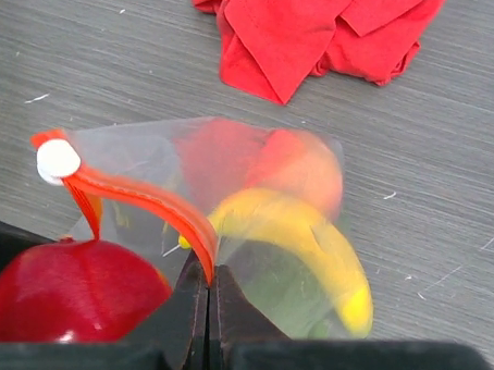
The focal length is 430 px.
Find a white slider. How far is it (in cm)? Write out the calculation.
Location: (59, 158)
Edges: (40, 175), (71, 146)
Span in the image = √((71 − 40)² + (175 − 146)²) = 42 px
Real span ≈ 1.6 cm
Distance = focal length × real span / span in the image = 430 × 1.6 / 42 = 16.4 cm
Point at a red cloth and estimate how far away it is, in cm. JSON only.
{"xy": [330, 11], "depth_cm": 34.0}
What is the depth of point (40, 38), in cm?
42.7
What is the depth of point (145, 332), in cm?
8.7
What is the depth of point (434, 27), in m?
0.410
